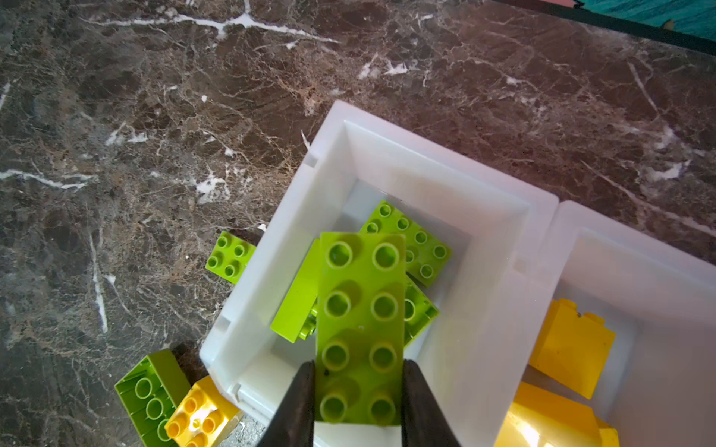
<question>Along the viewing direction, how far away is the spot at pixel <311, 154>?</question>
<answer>Roughly 132 millimeters.</answer>
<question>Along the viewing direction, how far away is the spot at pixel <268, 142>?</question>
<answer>Roughly 224 millimeters.</answer>
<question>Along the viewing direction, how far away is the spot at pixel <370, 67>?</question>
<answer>Roughly 225 millimeters.</answer>
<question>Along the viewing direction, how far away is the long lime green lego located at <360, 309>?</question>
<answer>Roughly 86 millimeters.</answer>
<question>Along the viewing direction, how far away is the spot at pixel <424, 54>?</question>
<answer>Roughly 222 millimeters.</answer>
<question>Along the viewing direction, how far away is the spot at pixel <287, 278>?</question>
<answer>Roughly 155 millimeters.</answer>
